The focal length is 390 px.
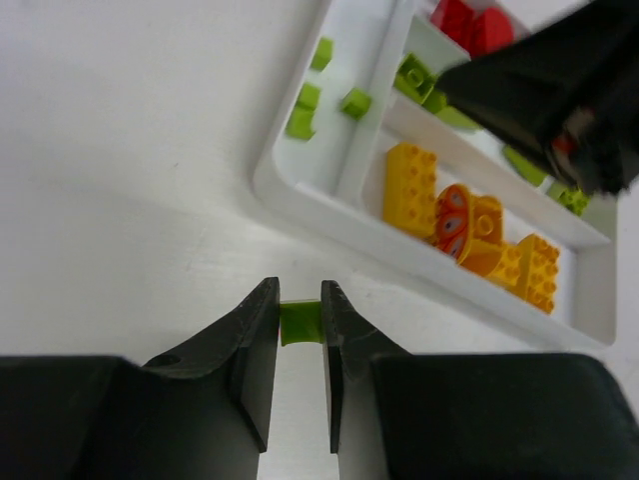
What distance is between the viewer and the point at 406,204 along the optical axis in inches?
10.54

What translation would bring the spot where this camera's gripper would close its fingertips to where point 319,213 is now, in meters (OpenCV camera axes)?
(0.004, -0.035, 0.083)

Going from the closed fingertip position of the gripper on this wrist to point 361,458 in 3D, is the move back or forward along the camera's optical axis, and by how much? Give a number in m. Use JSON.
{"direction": "back", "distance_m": 0.095}

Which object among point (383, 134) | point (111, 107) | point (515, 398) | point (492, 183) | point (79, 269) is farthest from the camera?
point (492, 183)

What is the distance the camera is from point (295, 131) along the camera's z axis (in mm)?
258

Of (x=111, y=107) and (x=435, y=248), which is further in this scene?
(x=435, y=248)

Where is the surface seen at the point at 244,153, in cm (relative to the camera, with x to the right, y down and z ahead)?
(-5.0, -5.9, 25.0)

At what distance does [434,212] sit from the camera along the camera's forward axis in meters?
0.277

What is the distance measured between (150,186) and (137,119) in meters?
0.041

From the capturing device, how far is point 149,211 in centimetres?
21.8

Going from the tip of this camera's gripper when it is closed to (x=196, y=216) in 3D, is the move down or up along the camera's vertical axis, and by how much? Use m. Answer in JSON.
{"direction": "up", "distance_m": 0.033}

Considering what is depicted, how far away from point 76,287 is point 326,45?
22.1 centimetres

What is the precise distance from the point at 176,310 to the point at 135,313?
0.020 metres

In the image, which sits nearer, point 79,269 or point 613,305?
point 79,269

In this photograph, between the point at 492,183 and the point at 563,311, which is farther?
the point at 563,311

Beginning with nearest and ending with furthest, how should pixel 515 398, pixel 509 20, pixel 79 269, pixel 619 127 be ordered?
1. pixel 515 398
2. pixel 619 127
3. pixel 79 269
4. pixel 509 20

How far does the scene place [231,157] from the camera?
9.67 inches

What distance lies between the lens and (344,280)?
26.3cm

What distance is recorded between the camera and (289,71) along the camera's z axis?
279 mm

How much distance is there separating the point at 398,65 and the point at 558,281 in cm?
24.5

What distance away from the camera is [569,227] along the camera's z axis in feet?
1.156

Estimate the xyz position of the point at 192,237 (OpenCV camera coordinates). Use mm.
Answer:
(-75, -5, 225)

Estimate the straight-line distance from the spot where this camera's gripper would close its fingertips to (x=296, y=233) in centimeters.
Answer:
10.8

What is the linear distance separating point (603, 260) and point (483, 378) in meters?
0.407

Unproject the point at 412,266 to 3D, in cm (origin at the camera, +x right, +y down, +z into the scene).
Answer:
(6.3, 1.4, 26.9)

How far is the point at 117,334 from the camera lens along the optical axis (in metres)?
0.198

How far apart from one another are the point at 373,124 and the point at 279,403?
0.186 meters
